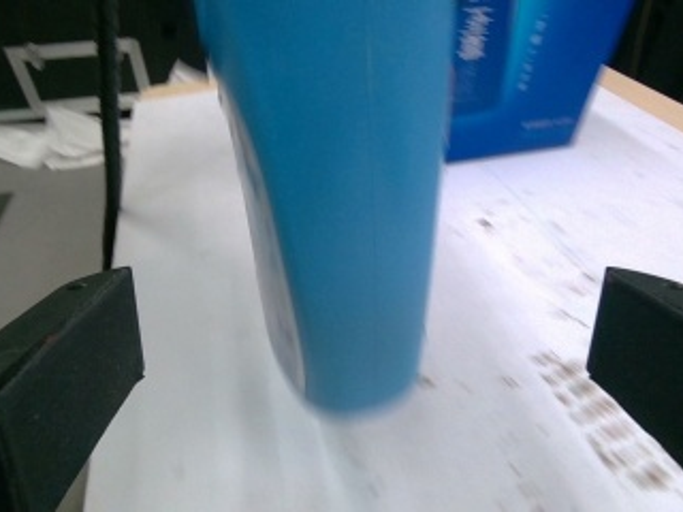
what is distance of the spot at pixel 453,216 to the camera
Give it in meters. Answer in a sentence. The distance from the camera to the spot at pixel 453,216 is 0.34 m.
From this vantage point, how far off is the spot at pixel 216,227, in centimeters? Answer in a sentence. The spot at pixel 216,227 is at a depth of 33 cm.
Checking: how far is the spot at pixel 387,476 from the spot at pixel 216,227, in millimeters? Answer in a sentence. The direct distance between the spot at pixel 387,476 and the spot at pixel 216,227 works out to 205 mm.
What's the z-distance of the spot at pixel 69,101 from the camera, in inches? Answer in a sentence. The spot at pixel 69,101 sits 71 in from the camera.
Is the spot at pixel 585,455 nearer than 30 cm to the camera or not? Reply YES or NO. YES
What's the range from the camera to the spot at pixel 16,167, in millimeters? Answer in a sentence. Along the camera's viewing axis, the spot at pixel 16,167 is 1659 mm out.
